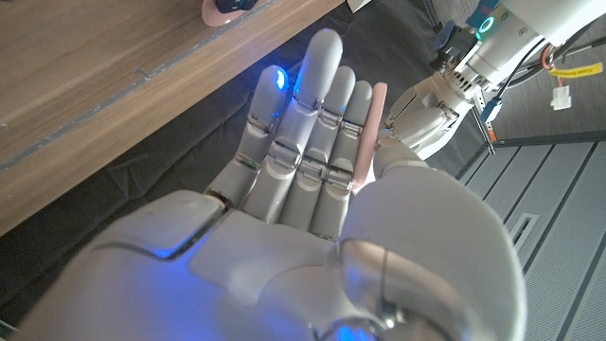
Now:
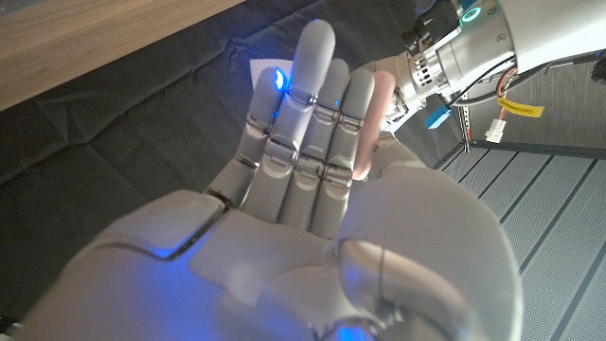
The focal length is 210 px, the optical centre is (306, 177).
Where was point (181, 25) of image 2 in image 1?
[211, 89]
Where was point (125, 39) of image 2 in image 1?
[171, 109]
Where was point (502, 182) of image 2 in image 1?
[542, 179]
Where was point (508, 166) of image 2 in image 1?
[546, 161]
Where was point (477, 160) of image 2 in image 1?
[509, 160]
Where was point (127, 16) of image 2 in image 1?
[174, 92]
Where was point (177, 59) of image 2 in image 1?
[209, 116]
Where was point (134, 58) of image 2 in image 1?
[177, 121]
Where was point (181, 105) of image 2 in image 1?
[214, 153]
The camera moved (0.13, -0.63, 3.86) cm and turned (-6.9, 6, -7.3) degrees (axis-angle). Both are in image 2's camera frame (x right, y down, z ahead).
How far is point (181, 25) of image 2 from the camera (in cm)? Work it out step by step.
Same point in image 1: (211, 89)
Lens distortion: small, but non-square pixels can throw off triangulation
Depth by eye ~ 46.1 cm
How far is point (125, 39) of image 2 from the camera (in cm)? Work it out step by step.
Same point in image 1: (171, 109)
Lens distortion: small, but non-square pixels can throw off triangulation
Depth by eye ~ 39.1 cm
